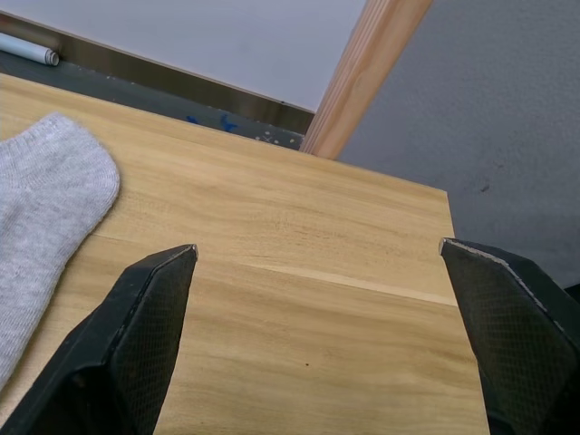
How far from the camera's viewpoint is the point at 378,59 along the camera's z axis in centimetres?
23.3

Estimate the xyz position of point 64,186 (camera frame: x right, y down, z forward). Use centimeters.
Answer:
(-11.6, -1.4, 17.9)

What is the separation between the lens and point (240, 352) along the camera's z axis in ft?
0.505

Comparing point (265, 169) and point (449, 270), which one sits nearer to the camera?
point (449, 270)

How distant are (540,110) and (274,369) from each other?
579mm

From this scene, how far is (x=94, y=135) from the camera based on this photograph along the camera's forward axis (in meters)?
0.204

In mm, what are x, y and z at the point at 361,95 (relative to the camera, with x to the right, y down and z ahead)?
(52, -86, 256)

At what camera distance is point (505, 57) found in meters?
0.499

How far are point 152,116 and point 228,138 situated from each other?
49mm

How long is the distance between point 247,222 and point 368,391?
102 mm

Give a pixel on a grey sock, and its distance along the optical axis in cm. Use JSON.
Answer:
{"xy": [42, 204], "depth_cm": 16.9}

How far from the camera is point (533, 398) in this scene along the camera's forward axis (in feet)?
0.217

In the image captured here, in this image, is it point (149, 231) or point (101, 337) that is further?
point (149, 231)

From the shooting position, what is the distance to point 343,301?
18.1 cm

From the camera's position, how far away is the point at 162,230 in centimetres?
17.9

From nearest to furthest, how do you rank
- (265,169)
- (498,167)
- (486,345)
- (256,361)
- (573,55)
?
(486,345), (256,361), (265,169), (573,55), (498,167)

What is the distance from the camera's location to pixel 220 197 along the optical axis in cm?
20.0

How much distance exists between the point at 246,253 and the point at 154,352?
0.361ft
